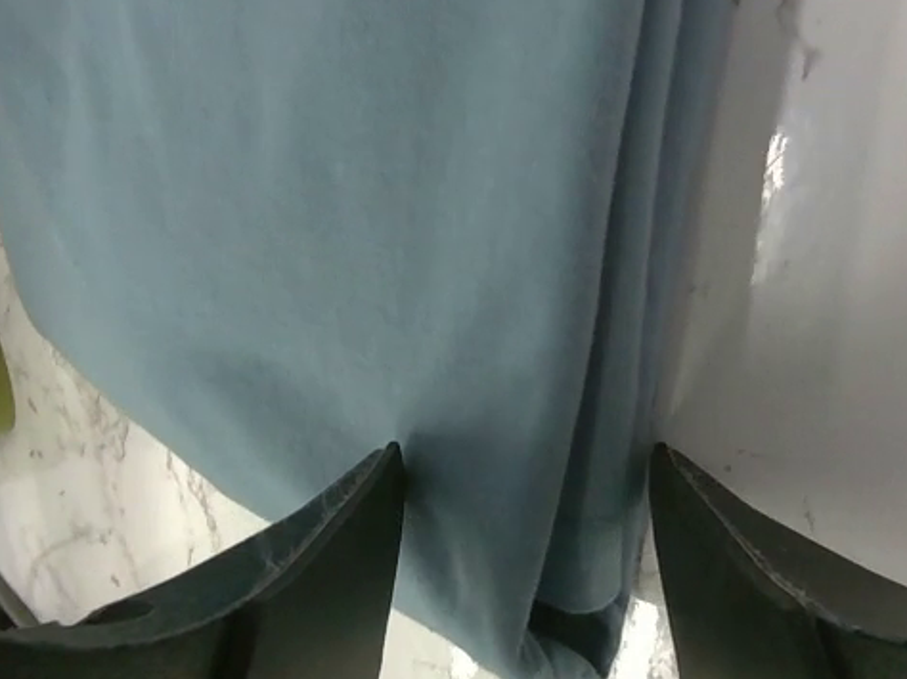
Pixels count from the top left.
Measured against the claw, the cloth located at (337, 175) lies left.
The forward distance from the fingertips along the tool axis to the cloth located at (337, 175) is 0.06 m.
